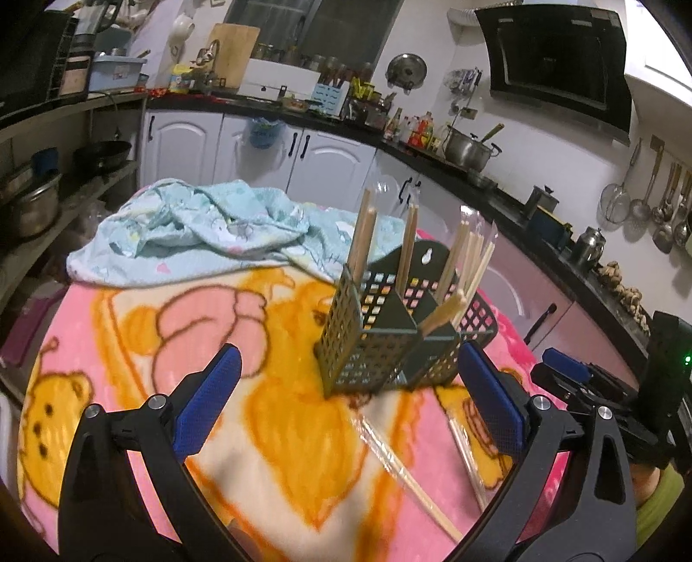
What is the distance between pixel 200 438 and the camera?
2.67 inches

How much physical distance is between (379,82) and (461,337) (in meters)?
1.93

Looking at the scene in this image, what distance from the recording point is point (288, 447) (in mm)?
199

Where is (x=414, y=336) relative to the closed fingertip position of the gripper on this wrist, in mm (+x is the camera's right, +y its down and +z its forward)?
(61, 19, 96)

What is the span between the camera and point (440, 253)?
0.27 metres

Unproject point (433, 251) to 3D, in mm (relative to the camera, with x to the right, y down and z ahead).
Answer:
(91, -25, 267)

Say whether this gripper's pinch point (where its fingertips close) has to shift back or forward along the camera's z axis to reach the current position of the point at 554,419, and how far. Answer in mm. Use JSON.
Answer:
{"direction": "back", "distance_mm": 76}

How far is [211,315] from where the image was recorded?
0.948 ft

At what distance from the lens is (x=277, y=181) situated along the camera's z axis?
4.272ft

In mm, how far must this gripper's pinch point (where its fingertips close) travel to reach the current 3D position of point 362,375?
138

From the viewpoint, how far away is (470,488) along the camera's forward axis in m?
0.20

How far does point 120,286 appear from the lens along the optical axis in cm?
25.3

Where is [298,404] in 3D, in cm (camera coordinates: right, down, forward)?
(-4.7, 12.9, 24.0)

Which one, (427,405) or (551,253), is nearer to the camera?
(427,405)

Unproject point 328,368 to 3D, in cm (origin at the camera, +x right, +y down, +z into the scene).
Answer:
(-1.8, 9.6, 26.2)

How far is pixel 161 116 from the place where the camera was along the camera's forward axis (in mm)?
879

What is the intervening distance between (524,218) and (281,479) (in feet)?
3.36

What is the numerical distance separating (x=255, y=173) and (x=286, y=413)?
49.97 inches

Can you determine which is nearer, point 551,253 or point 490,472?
point 490,472

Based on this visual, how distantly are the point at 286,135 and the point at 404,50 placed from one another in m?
1.20

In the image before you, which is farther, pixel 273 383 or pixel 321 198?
pixel 321 198

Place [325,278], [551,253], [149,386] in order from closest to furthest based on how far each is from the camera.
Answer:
1. [149,386]
2. [325,278]
3. [551,253]

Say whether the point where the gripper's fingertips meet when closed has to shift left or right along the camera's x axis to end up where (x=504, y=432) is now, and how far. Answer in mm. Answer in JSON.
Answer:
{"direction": "right", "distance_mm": 53}

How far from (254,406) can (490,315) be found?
0.27 meters

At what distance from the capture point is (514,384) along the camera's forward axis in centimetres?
7.6

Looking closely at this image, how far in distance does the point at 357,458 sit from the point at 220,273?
29.5 cm

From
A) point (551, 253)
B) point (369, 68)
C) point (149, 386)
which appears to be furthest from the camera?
point (369, 68)
